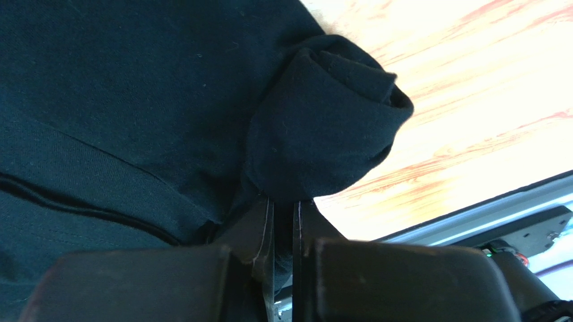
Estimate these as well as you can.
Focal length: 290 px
If you want to line up with the dark cloth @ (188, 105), is it a left or a right move? Tell me briefly.

My answer: left.

What's the forward offset of the dark cloth from the fingertips along the tool axis, in m? Roughly is fine. Tell me briefly.

That'd be 0.02 meters.

